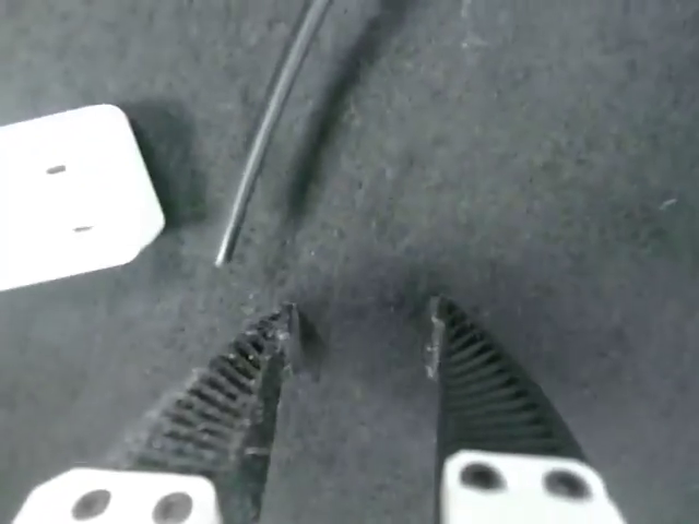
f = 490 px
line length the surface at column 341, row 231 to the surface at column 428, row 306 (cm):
2.9
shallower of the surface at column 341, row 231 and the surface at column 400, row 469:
surface at column 341, row 231
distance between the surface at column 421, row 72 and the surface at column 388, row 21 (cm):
1.2
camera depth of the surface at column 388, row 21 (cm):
10.5
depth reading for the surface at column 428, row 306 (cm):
12.4
